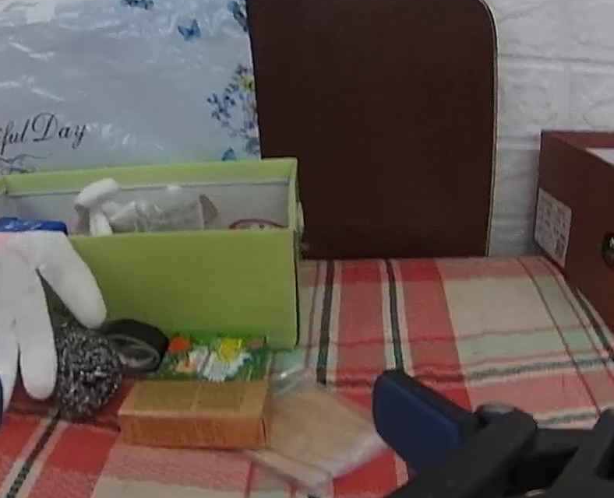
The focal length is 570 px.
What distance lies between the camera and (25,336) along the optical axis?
1.037ft

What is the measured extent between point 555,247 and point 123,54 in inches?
16.07

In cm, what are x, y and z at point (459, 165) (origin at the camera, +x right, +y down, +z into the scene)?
(13.5, -7.1, 49.4)

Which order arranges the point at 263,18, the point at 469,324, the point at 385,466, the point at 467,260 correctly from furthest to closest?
the point at 467,260 → the point at 263,18 → the point at 469,324 → the point at 385,466

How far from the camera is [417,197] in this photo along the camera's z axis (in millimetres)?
505

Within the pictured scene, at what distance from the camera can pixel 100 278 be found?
1.167 feet

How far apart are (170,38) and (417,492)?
45.6 cm

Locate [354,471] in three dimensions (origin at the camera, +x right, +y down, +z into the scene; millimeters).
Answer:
(28, 112, 281)

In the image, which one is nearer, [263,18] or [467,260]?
[263,18]

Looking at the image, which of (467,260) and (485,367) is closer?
(485,367)

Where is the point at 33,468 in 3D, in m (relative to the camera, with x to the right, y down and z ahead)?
(-0.142, 0.121, 0.271)

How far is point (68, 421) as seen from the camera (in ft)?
1.014

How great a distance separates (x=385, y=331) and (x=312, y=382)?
76mm

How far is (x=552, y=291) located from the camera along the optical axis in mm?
434

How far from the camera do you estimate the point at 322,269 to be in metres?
0.487

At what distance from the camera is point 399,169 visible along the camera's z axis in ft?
1.628

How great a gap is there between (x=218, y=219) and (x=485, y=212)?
0.788 feet

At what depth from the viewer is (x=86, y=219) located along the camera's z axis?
16.09 inches

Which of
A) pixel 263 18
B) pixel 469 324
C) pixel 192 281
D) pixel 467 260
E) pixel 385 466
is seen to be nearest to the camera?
pixel 385 466

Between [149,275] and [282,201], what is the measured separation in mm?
170

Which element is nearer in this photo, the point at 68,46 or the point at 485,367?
the point at 485,367

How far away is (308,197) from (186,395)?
0.814 ft

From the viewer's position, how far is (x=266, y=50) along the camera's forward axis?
0.462 m
